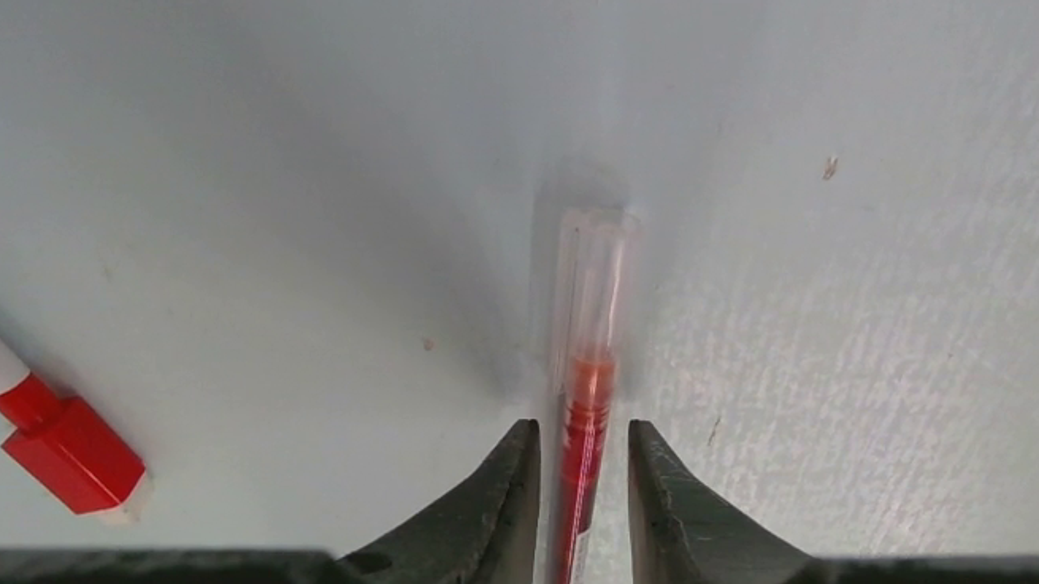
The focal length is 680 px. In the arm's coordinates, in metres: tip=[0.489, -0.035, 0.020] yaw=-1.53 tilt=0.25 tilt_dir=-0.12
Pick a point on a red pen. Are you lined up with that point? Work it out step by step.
Red pen: at (600, 234)
Going straight down, the gripper lands at: (582, 428)
Gap right in the picture ≈ 0.004 m
Gap up in the picture ≈ 0.046 m
Picture right, in the arm's axes = (cos(yaw), sin(yaw)) = (cos(-1.53), sin(-1.53)) = (0.041, -0.999)
Picture up, in the arm's axes = (-sin(yaw), cos(yaw)) = (0.999, 0.041)
Move = gap right × picture right + gap up × picture up = 0.004 × (0.041, -0.999) + 0.046 × (0.999, 0.041) = (0.046, -0.002) m
Target = tip + move = (0.489, -0.035) + (0.046, -0.002) = (0.535, -0.037) m
Length of the move = √(0.046² + (-0.002)²) = 0.046 m
Lined up (within 0.02 m)? 0.046 ≥ 0.02, so no
